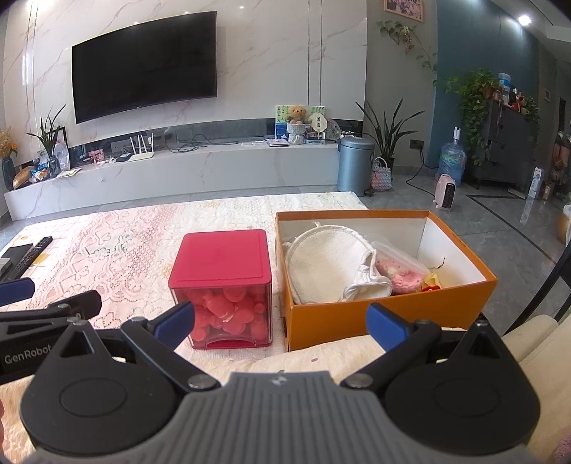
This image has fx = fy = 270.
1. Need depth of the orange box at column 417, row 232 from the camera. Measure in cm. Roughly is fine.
The orange box at column 417, row 232 sits about 47 cm away.
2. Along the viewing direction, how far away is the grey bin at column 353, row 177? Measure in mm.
That's 1791 mm.
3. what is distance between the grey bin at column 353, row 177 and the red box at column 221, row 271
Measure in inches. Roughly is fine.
I get 66 in.
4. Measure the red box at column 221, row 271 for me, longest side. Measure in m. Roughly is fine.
It comes to about 0.16 m.
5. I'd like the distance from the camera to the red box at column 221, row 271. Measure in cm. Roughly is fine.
About 30 cm from the camera.
